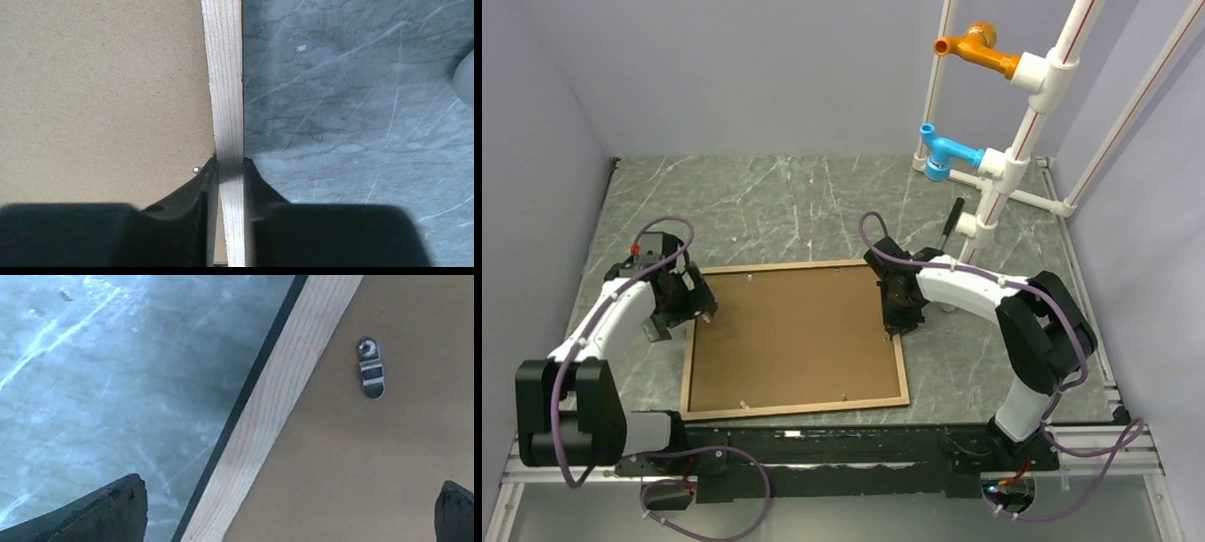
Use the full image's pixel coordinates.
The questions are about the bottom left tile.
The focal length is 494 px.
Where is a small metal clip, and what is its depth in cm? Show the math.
Pixel: (373, 366)
Edges: (367, 337), (375, 398)
Apparent span = √((375 - 367)² + (398 - 337)²) = 62 px
True span ≈ 2.4 cm
Depth = focal length · true span / apparent span = 494 · 2.4 / 62 = 19.1 cm
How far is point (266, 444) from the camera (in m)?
0.199
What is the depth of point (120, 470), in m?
0.199
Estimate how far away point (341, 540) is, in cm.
23.0
